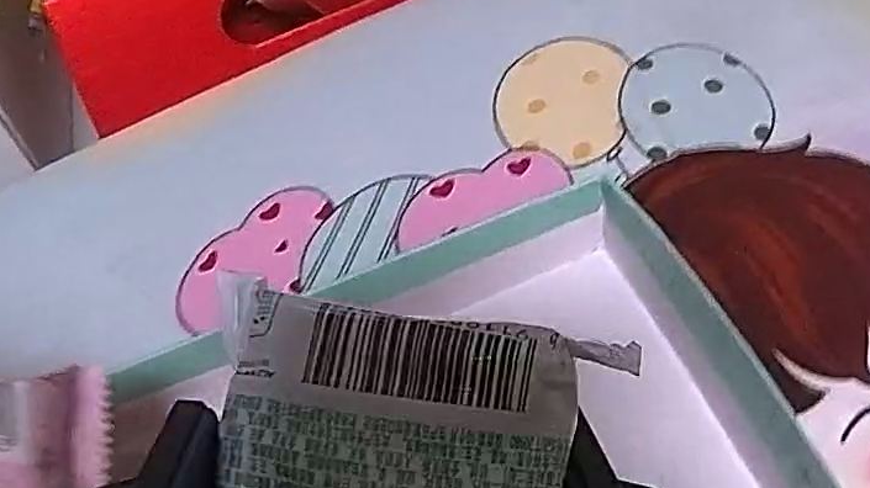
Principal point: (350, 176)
Operator: so where's the barcode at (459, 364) relative to the camera? x, y, z please, in inches, axes x right, y down, z forward.
Robot: (0.5, 0.8, 4.0)
